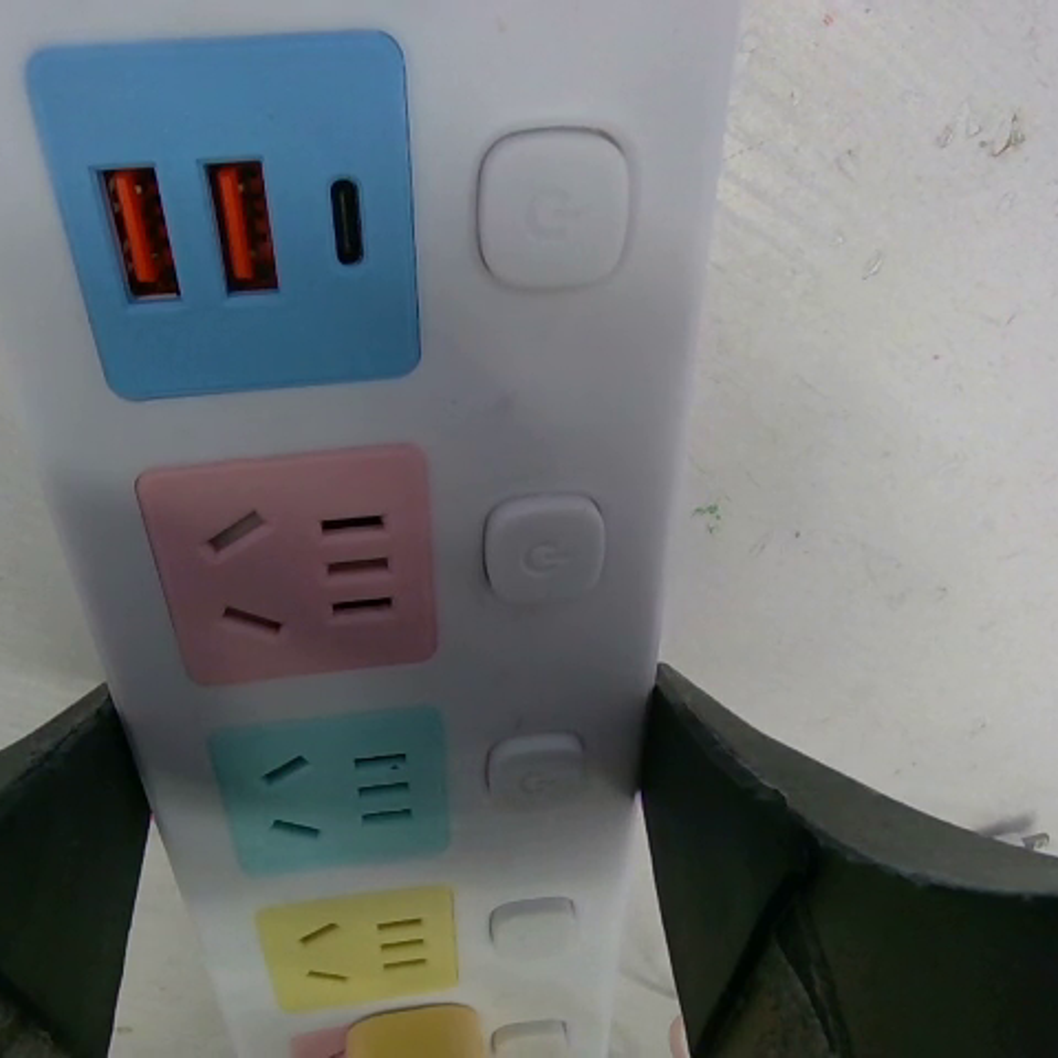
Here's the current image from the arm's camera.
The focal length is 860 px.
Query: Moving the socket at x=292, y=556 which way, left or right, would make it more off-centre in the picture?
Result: Left.
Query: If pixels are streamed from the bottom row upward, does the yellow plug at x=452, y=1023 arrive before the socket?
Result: Yes.
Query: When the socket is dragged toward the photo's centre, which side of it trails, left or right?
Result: Left.
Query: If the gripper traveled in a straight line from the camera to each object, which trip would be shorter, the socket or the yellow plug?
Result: The socket.
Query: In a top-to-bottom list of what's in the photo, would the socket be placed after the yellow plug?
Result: No.
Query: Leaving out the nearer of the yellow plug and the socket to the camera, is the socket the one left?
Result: No.
